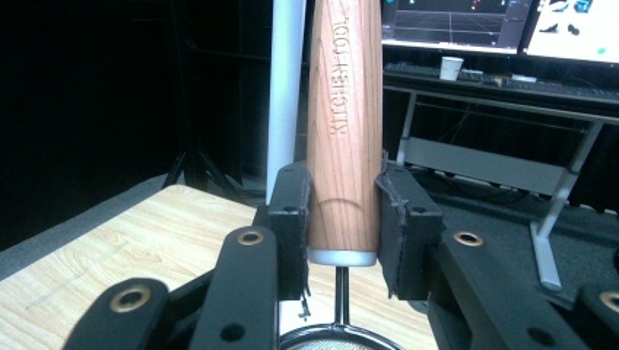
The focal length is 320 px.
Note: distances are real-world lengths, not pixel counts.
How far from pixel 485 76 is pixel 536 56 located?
26.4 cm

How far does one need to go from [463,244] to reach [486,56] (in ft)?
5.282

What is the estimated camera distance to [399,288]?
0.081 m

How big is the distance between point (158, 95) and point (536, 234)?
1989 mm

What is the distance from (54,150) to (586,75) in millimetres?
2126

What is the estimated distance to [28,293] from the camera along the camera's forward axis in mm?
431

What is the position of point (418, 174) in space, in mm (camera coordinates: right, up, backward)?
(730, 2, -2121)

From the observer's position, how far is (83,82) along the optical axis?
1.228m

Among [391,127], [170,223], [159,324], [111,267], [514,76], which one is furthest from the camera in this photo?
[391,127]

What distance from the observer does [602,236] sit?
159.9 centimetres

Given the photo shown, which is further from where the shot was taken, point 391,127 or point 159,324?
point 391,127

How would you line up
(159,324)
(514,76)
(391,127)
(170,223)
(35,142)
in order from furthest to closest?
(391,127) → (514,76) → (35,142) → (170,223) → (159,324)

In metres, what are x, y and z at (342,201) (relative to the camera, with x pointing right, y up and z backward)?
(0.010, -0.008, -0.095)

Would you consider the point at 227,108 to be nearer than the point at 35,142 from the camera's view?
No

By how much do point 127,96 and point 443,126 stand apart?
1.560 metres

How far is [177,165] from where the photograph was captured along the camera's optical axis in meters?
1.501

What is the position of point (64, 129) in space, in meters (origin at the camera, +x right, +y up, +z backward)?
(-0.950, 0.177, -1.225)

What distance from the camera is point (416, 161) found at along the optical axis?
5.586 ft

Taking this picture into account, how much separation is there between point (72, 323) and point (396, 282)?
478mm

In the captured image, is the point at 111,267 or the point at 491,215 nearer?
the point at 111,267

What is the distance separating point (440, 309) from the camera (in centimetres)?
7.2

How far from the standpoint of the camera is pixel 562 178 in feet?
4.635

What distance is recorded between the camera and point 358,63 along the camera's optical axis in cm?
10.0
